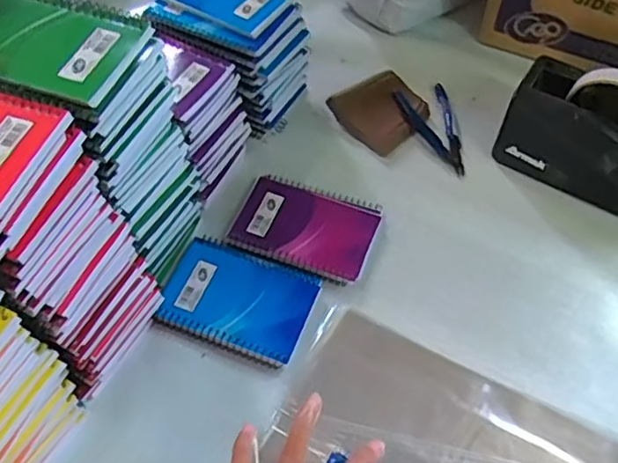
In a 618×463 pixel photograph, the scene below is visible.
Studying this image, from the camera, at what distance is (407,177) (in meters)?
0.637

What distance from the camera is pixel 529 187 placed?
2.094ft

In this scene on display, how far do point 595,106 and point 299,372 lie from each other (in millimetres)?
362

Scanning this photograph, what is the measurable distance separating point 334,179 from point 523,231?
0.643 ft

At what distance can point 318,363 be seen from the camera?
0.520 m

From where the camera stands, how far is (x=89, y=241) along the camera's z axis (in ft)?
1.400

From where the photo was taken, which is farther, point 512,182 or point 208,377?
point 512,182

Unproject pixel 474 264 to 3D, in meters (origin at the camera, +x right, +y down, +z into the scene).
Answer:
(0.158, 0.032, 0.584)

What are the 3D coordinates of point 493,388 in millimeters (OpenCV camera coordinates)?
(154, 131, 509)

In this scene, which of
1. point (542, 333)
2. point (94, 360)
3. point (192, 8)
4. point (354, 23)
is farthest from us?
point (354, 23)

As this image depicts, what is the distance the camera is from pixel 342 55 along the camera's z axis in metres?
0.750

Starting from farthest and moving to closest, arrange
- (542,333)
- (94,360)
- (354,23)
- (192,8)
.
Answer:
(354,23) > (192,8) > (542,333) > (94,360)

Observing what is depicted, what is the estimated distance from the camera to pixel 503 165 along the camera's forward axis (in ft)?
2.114

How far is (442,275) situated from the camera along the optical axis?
57.7 cm

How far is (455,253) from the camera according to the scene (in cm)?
58.9

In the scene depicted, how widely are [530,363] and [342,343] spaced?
0.531 feet

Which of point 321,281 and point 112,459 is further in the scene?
point 321,281

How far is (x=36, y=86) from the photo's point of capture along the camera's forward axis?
0.388 metres

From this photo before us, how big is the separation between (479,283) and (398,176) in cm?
14.2

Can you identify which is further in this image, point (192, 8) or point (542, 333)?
point (192, 8)

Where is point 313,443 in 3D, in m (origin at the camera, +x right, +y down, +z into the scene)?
(0.004, 0.167, 0.479)

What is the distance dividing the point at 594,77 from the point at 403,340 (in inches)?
11.87

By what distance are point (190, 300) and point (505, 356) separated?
0.924ft
